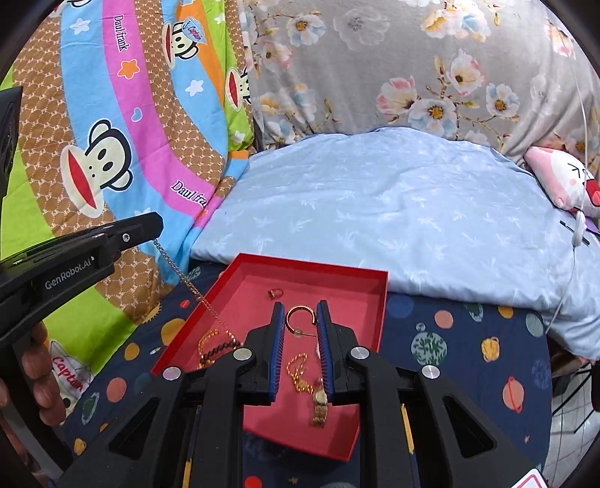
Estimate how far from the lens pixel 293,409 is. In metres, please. 0.217 metres
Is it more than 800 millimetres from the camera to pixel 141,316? No
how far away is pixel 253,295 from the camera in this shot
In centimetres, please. 36.7 centimetres
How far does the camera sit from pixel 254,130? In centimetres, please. 88.4 centimetres
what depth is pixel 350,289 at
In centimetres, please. 34.1 centimetres
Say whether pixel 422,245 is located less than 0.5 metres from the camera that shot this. Yes
